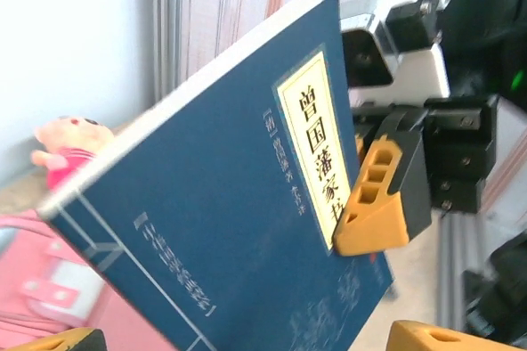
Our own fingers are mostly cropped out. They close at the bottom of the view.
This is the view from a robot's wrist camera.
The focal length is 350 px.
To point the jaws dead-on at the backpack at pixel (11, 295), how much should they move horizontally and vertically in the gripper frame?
Move the gripper 25.2 centimetres left and 17.2 centimetres down.
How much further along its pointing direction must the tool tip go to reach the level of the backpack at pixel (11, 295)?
That'd be 22.4 centimetres.
